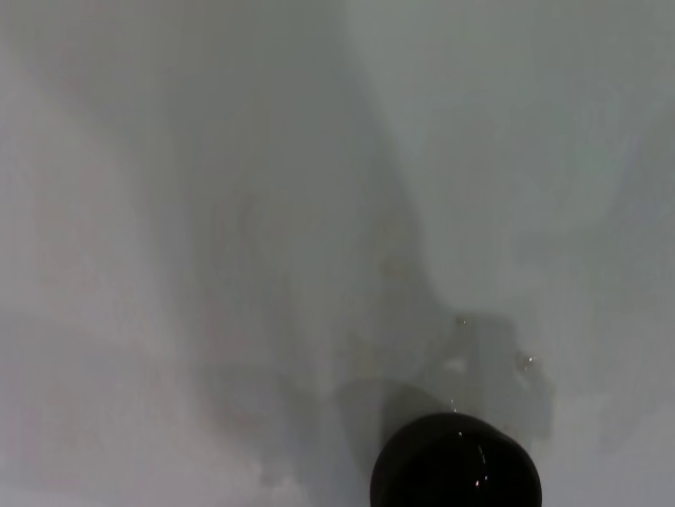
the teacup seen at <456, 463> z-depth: 192 mm
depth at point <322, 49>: 189 mm
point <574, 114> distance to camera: 210 mm
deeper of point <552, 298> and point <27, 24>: point <552, 298>
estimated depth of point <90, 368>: 187 mm
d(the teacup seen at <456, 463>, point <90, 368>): 110 mm
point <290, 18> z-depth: 186 mm
